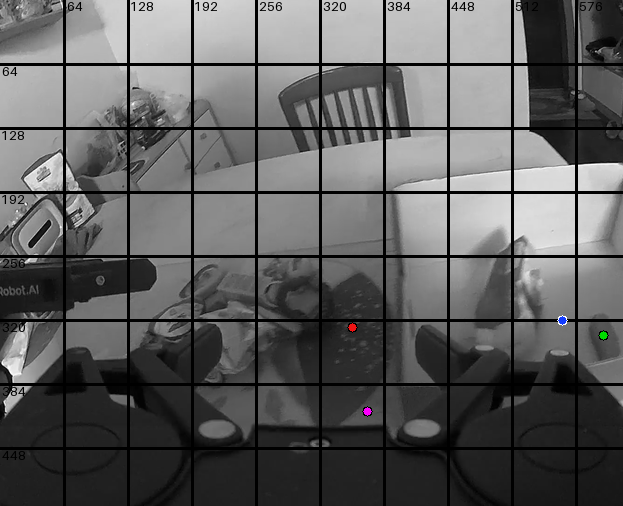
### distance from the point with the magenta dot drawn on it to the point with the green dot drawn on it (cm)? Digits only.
23.3

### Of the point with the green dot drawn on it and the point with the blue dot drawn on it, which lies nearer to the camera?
point with the green dot drawn on it

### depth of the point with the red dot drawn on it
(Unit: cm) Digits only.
35.9

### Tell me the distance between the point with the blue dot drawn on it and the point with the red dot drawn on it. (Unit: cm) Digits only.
22.3

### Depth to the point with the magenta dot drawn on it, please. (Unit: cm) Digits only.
28.4

